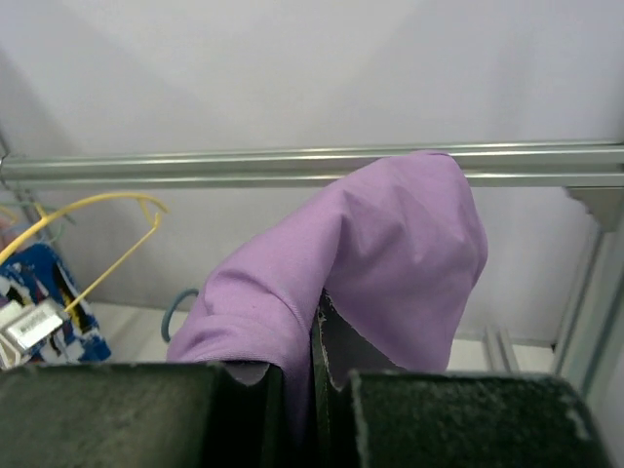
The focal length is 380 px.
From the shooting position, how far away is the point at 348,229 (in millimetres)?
139

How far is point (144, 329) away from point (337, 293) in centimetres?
89.7

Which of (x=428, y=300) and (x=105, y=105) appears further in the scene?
(x=105, y=105)

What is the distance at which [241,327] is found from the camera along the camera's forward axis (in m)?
0.09

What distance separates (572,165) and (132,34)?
0.70m

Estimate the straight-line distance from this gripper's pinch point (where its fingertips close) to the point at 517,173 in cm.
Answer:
25.0

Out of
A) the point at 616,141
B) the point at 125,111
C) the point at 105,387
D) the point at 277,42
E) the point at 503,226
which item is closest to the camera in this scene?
the point at 105,387

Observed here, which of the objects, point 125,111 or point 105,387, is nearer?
point 105,387

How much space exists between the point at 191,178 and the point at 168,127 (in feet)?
1.36

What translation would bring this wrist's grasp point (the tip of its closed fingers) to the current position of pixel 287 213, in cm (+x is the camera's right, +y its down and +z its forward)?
(-4.7, -6.9, 62.6)

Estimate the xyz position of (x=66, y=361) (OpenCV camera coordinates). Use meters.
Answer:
(-0.427, 0.216, 0.658)

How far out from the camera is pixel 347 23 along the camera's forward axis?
0.58 metres

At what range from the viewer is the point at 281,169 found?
0.35 meters

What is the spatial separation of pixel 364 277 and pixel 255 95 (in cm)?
58.9

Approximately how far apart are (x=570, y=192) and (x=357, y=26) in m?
0.41

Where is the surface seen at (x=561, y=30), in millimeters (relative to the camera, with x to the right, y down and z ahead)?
(346, -287, 524)

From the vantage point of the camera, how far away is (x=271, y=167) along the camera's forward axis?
353 mm

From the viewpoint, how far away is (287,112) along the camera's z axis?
0.67 metres

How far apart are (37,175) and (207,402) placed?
1.678ft

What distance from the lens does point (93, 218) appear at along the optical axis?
2.971ft

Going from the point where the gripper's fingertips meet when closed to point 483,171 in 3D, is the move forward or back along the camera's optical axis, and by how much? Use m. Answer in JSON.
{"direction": "forward", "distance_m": 0.169}

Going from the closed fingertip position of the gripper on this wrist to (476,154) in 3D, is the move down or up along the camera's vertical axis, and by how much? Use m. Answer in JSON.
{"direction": "up", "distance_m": 0.088}

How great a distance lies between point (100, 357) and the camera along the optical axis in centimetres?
72.2

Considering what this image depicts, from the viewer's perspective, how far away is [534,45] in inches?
21.21

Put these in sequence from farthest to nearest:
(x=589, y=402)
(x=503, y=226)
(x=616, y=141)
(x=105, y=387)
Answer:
(x=503, y=226) > (x=589, y=402) > (x=616, y=141) > (x=105, y=387)

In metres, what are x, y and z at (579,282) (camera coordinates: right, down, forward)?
(0.258, 0.043, 0.364)

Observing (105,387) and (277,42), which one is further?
(277,42)
